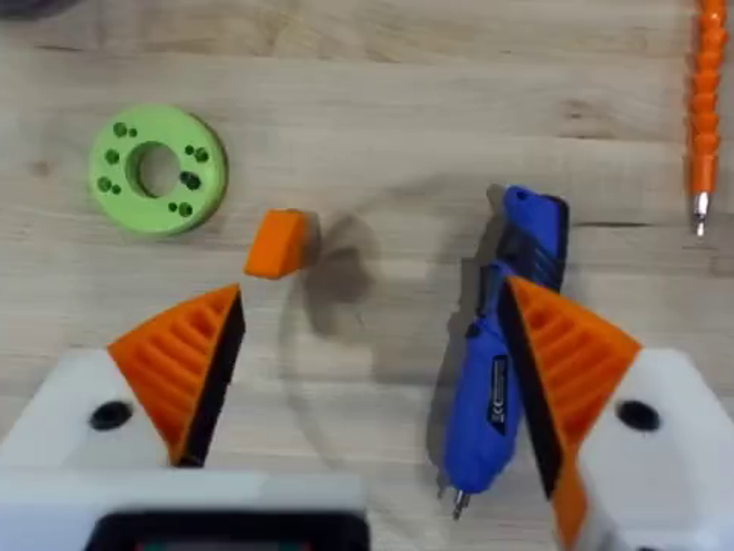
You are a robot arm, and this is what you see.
Q: Taking depth into account, what's the distance between the round green disc at (158,169) and the point at (464,241)? Use inches. Tell me briefly.
A: From the round green disc at (158,169) to the point at (464,241) it is 8.7 inches.
Q: What is the depth value of the point at (464,241)? Use inches. Tell me briefly.
A: From the lens, the point at (464,241) is about 15.6 inches away.
Q: How far from the camera would you say the round green disc at (158,169) is? Use inches. Tell me briefly.
A: In camera coordinates, the round green disc at (158,169) has a depth of 15.4 inches.
Q: From where this photo was taken, how far away is the point at (513,51)? Use inches. Tell me briefly.
A: In this image, the depth of the point at (513,51) is roughly 15.2 inches.
Q: In the actual world, the point at (456,192) is how far from the point at (178,72)? Use inches. Tell me briefly.
A: The distance separating the point at (456,192) and the point at (178,72) is roughly 8.4 inches.
Q: How much distance separates the camera from the point at (6,283)? Use inches. Tell me briefly.
A: Measured from the camera, the point at (6,283) is 15.7 inches away.
